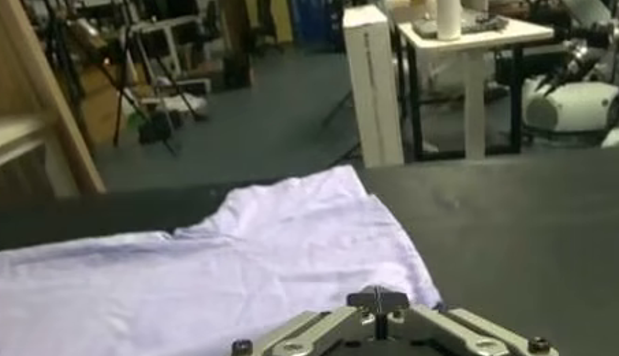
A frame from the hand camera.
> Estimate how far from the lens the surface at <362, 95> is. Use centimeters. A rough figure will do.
119
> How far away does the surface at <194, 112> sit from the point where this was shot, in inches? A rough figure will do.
164
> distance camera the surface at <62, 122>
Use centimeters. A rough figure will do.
115
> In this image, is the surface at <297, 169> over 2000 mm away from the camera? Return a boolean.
True
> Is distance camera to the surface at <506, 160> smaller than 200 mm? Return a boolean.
False
